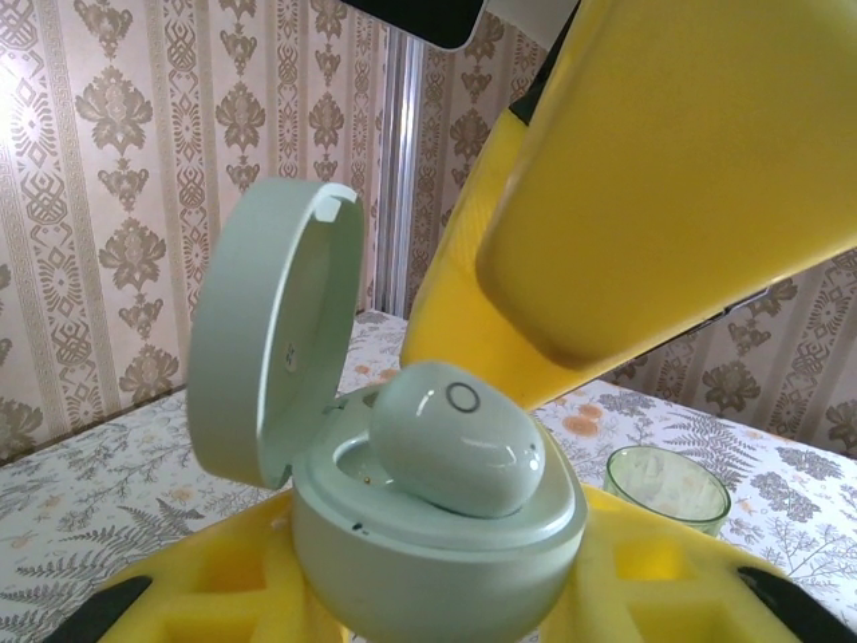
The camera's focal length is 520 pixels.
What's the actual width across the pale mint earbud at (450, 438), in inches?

around 0.8 in

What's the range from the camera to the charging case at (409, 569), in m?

around 0.051 m

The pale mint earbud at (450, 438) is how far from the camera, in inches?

around 2.2 in

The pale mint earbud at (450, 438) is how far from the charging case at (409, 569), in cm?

around 1.3 cm

